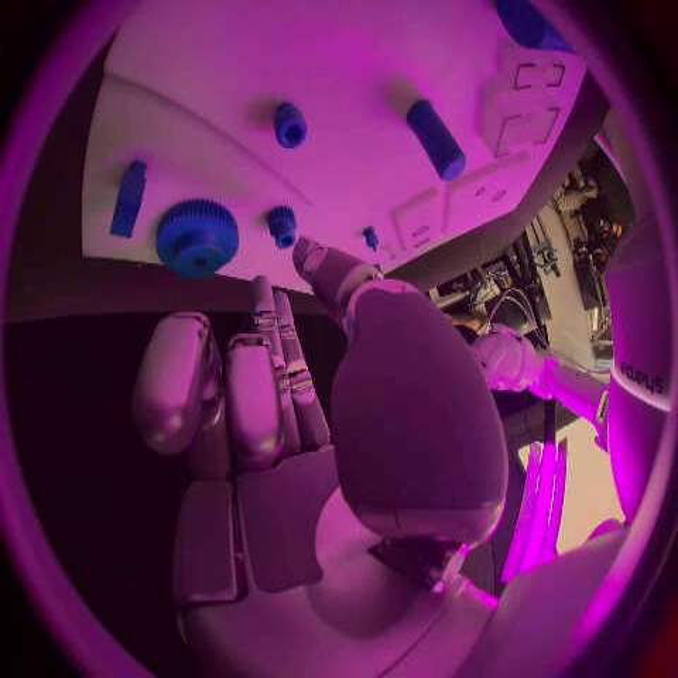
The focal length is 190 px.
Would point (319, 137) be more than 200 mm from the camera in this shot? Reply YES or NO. NO
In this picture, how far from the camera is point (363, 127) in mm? 85 mm
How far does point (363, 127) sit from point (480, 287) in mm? 1503 mm
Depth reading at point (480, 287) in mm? 1131 mm
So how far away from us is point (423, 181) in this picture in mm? 141 mm
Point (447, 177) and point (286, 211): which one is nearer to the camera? point (447, 177)
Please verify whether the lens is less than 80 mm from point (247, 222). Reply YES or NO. NO
